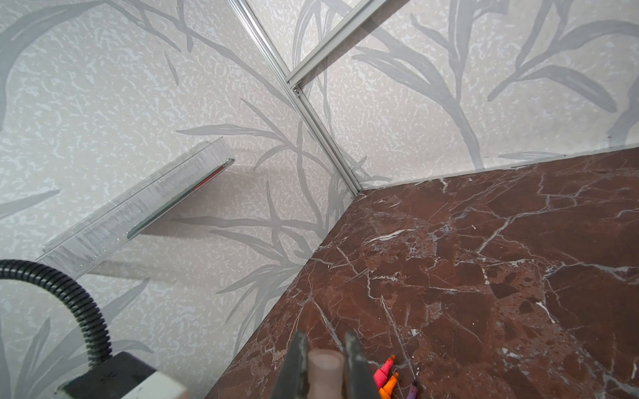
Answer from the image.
What's the z-distance of the spot at pixel (119, 243) from the camera?
approximately 43.7 centimeters

I'm checking: the spot at pixel (103, 207) further than 100 centimeters from the camera? Return a boolean.
false

How far is the spot at pixel (187, 84) away from the spot at pixel (51, 68)?
approximately 23.3 centimeters

Please report the distance between the lens and the spot at pixel (359, 174).
approximately 83.6 centimeters

i need the depth for the spot at pixel (306, 247)
approximately 76.6 centimeters

How far away from the viewer does the spot at pixel (51, 68) sit?
approximately 47.8 centimeters

From the viewpoint of this shot, is the spot at pixel (279, 381) under 5 centimeters away? Return a boolean.
false

